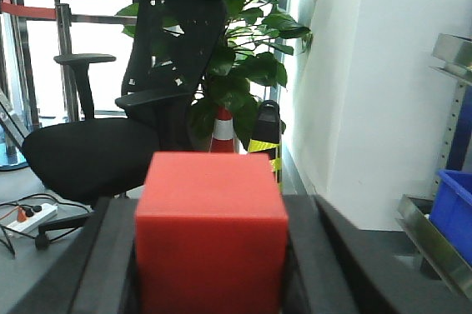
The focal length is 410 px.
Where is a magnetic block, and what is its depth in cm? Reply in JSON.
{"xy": [211, 215], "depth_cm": 8.0}
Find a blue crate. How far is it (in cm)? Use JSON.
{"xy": [450, 215], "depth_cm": 115.2}
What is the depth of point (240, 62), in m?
1.717
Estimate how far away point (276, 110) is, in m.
1.427
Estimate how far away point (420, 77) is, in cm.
133.4
